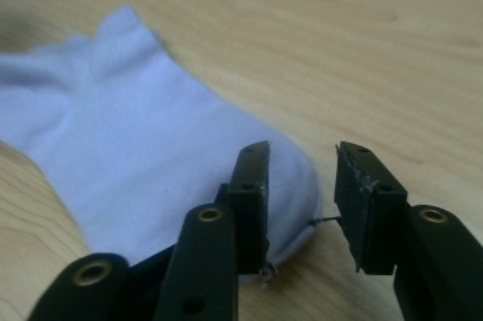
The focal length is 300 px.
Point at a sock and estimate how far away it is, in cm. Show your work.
Position in the image: (132, 137)
Endpoints: (77, 226), (198, 80)
Apparent size = sqrt((198 - 77)^2 + (226 - 80)^2) = 190 px
True size: about 8.8 cm
Depth = focal length * true size / apparent size = 300 * 8.8 / 190 = 13.9 cm
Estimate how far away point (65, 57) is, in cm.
16.4
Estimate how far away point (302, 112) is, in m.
0.153
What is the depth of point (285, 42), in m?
0.180
